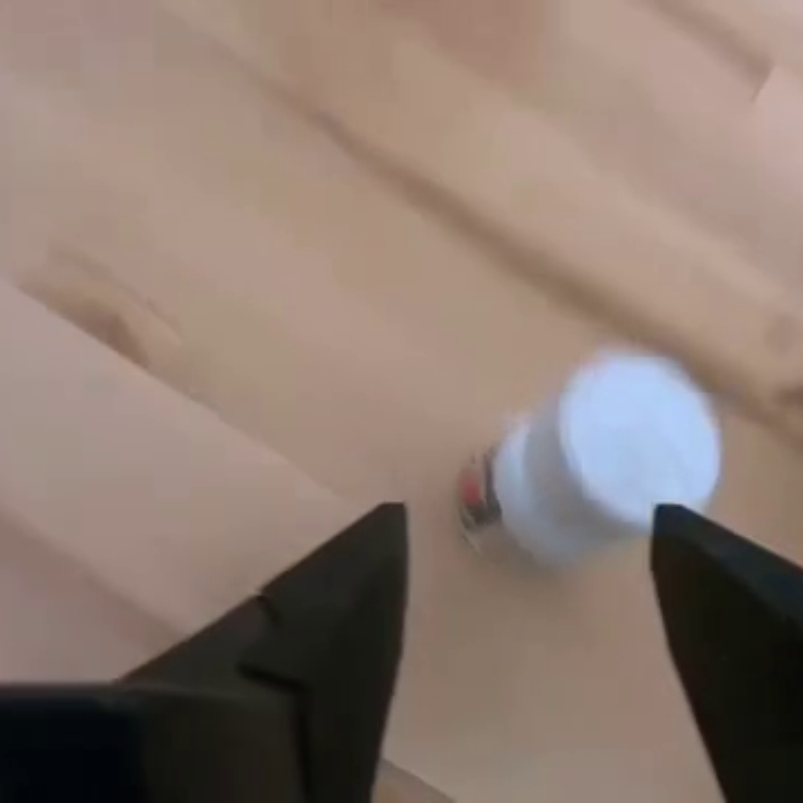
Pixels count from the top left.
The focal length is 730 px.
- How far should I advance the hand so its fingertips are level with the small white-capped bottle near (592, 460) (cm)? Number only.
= 1.8
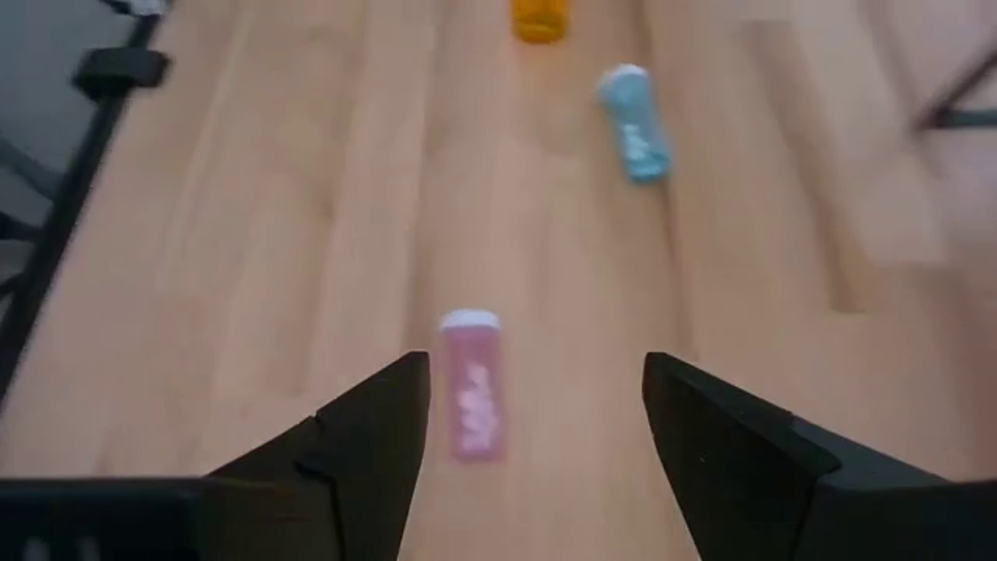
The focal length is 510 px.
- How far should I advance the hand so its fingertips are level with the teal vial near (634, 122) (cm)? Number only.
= 19.6
